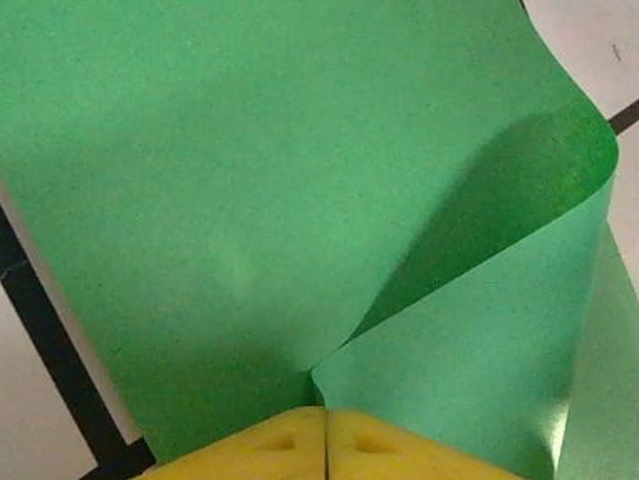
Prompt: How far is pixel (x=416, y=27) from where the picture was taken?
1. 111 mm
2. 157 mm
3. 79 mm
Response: 1. 111 mm

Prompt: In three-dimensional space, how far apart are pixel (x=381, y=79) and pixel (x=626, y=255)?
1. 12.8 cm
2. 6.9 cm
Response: 2. 6.9 cm

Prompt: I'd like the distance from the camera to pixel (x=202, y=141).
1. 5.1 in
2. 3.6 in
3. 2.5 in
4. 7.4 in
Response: 2. 3.6 in

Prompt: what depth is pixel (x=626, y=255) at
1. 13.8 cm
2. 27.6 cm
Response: 1. 13.8 cm

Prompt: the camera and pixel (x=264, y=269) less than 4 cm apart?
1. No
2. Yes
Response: 1. No

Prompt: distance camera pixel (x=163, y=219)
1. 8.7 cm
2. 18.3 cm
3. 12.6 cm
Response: 1. 8.7 cm

